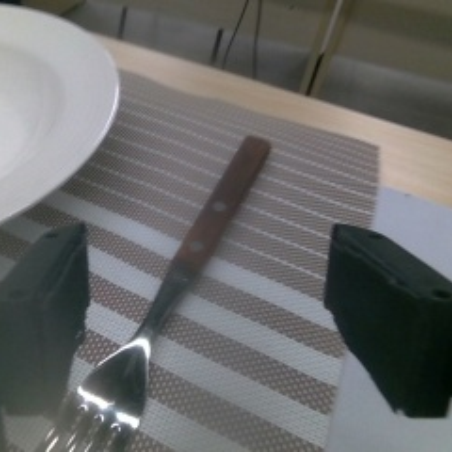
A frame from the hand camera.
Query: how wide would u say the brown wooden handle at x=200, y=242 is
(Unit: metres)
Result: 0.015
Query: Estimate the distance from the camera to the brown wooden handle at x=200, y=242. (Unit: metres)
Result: 0.185
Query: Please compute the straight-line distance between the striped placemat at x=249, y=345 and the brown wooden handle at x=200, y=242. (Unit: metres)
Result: 0.051
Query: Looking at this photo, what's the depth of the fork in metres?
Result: 0.138
